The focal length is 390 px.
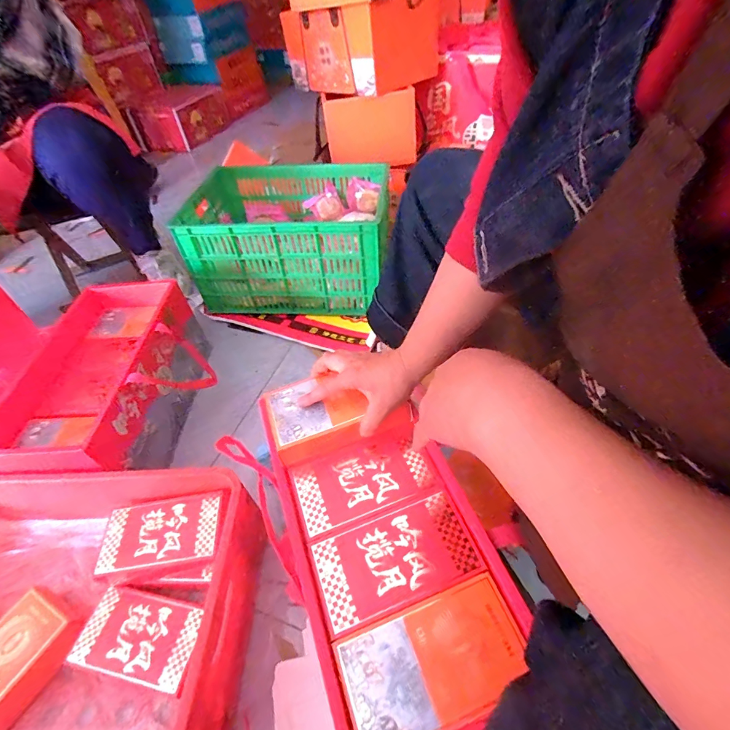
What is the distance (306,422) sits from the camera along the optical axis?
48.3 cm

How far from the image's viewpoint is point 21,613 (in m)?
0.54

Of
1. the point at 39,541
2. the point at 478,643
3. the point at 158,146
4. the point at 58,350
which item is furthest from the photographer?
the point at 158,146

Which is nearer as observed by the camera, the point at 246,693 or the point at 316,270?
the point at 246,693

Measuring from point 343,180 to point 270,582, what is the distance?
972 millimetres

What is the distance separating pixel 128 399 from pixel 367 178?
82.1 centimetres

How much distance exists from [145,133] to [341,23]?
151.3cm

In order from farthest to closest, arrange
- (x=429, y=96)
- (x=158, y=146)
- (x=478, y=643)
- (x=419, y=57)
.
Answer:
(x=158, y=146) → (x=429, y=96) → (x=419, y=57) → (x=478, y=643)

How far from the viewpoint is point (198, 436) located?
798 mm

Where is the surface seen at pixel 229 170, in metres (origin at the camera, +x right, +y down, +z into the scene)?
(-0.384, -0.551, 1.109)

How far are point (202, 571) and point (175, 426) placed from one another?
1.070ft

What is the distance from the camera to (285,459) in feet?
1.61

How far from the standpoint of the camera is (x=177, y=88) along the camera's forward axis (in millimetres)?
2210

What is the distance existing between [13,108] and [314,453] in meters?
0.81

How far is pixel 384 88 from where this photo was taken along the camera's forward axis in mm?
1074

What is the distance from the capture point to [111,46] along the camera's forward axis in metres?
1.92

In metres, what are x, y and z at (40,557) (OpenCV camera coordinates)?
(-0.526, 0.311, 0.634)

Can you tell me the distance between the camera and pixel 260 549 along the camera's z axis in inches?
23.70

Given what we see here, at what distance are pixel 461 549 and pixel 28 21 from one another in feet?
3.83

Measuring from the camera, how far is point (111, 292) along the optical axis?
0.85 m

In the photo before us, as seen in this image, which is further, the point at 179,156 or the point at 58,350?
the point at 179,156

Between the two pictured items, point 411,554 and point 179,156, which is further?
point 179,156

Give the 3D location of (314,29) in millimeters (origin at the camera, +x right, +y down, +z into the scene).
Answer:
(-140, -937, 1094)
